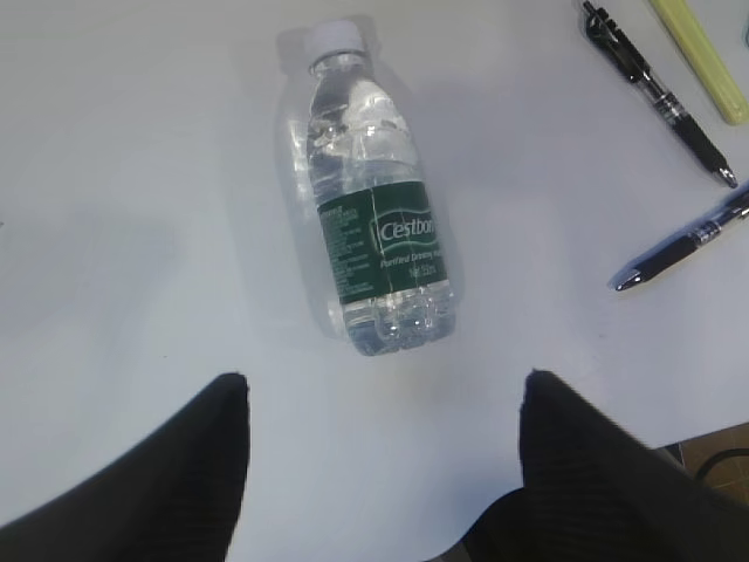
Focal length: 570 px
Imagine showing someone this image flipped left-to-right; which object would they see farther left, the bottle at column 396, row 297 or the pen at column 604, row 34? the pen
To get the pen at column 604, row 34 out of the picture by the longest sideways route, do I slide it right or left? left
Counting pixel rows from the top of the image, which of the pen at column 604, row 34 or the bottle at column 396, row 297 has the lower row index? the pen
